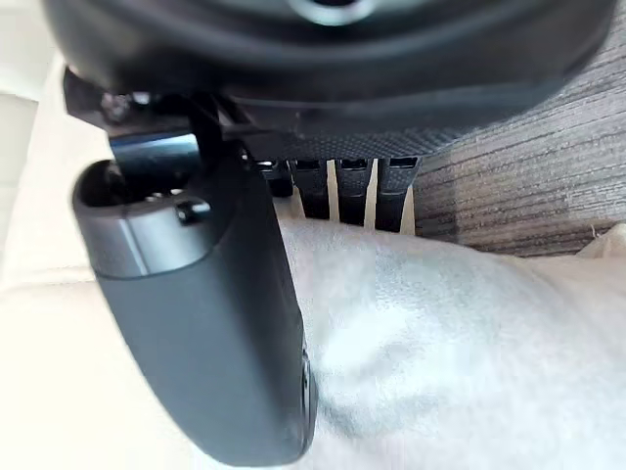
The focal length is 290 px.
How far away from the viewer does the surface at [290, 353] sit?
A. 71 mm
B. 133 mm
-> A
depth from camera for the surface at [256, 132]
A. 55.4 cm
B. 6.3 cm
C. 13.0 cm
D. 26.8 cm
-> B
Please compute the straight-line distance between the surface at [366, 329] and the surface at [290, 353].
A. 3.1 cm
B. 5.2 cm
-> A
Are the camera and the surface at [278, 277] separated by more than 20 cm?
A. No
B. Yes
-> A
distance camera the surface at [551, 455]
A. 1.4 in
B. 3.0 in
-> B
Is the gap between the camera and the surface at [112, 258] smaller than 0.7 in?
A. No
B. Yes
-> A
